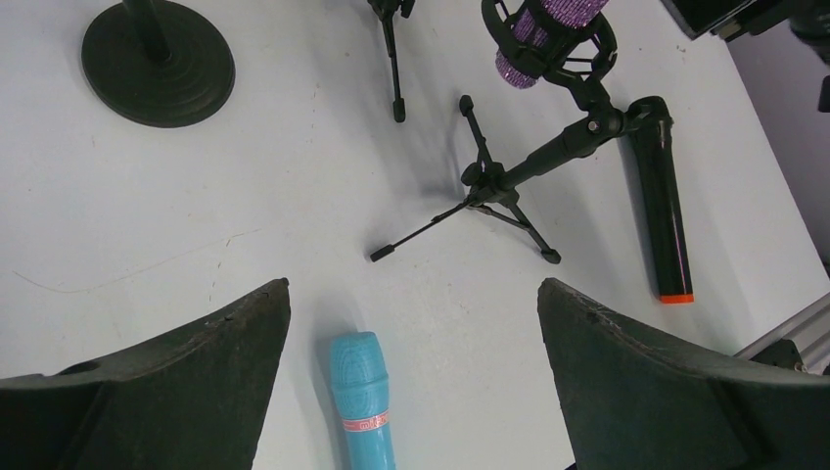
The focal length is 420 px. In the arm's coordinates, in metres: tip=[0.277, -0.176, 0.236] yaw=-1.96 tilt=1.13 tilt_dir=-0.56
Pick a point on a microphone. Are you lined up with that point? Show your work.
Microphone: pixel (358, 366)
Where the gripper would land, going straight down: (330, 315)
Gap right in the picture ≈ 0.018 m
Gap up in the picture ≈ -0.040 m
Picture right, in the arm's axes = (cos(yaw), sin(yaw)) = (cos(-1.96), sin(-1.96)) = (-0.379, -0.925)
Picture up, in the arm's axes = (-sin(yaw), cos(yaw)) = (0.925, -0.379)
Move = gap right · picture right + gap up · picture up = 0.018 · (-0.379, -0.925) + (-0.040) · (0.925, -0.379) = (-0.044, -0.001) m
Target = tip + move = (0.277, -0.176) + (-0.044, -0.001) = (0.233, -0.177) m
Length of the move = √((-0.044)² + (-0.001)²) = 0.044 m
Lined up (within 0.02 m)? 0.044 ≥ 0.02, so no
